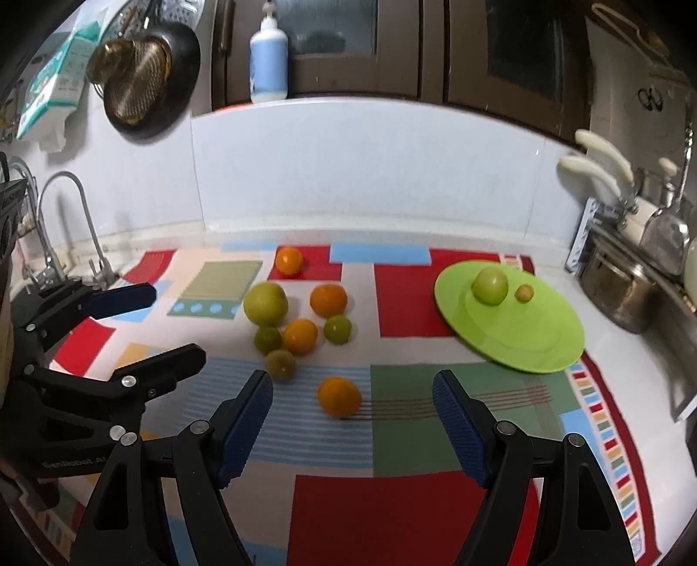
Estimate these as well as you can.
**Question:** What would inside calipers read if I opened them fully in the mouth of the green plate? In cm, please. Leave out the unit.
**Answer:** 20

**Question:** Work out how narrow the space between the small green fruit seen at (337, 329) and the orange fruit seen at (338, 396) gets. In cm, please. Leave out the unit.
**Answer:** 6

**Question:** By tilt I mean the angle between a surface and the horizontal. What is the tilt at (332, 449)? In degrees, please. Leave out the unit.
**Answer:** 0

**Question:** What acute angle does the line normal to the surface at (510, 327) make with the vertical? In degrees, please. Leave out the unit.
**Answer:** 1

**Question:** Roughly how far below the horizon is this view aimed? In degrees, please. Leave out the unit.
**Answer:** 34

